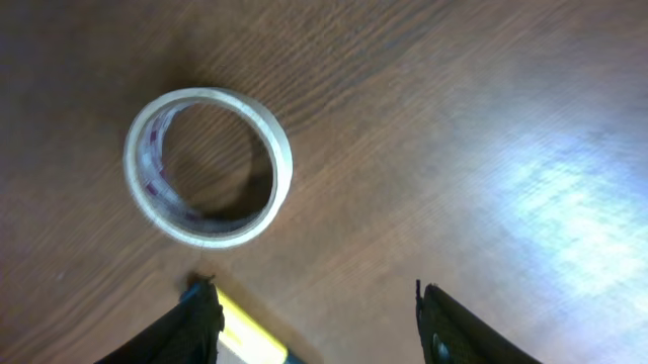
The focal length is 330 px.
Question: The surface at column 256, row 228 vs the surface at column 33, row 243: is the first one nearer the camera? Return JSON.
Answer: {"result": true}

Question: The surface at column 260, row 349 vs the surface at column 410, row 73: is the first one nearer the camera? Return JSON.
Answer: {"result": false}

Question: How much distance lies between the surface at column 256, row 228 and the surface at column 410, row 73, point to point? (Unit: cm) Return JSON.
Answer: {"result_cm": 12.2}

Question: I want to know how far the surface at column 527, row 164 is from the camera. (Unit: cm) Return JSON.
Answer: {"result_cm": 19.0}

